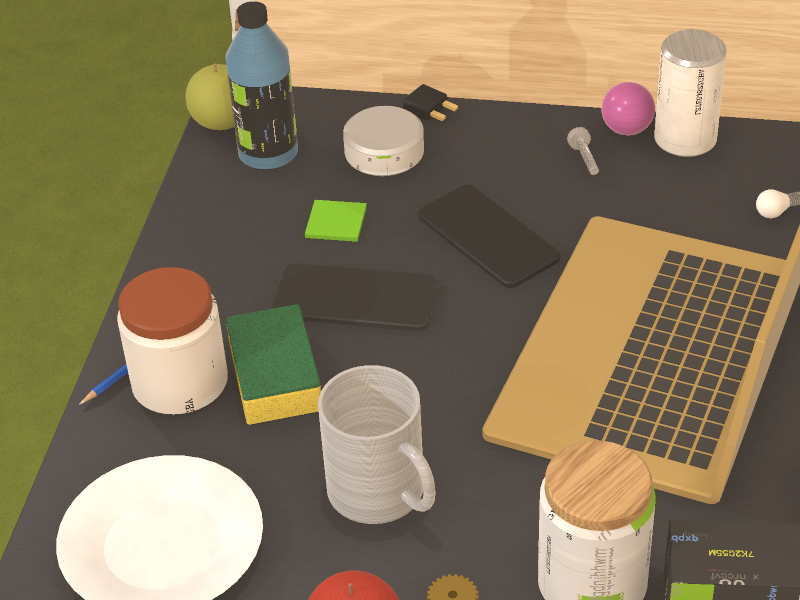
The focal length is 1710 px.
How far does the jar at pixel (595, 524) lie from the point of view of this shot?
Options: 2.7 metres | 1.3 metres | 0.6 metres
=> 1.3 metres
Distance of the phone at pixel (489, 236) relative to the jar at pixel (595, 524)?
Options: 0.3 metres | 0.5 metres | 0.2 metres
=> 0.5 metres
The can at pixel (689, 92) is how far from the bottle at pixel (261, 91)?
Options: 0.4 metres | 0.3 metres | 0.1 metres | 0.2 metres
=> 0.4 metres
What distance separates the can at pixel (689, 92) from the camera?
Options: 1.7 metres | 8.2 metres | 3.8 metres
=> 1.7 metres
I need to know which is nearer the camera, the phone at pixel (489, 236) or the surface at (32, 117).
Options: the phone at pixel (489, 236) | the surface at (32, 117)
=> the phone at pixel (489, 236)
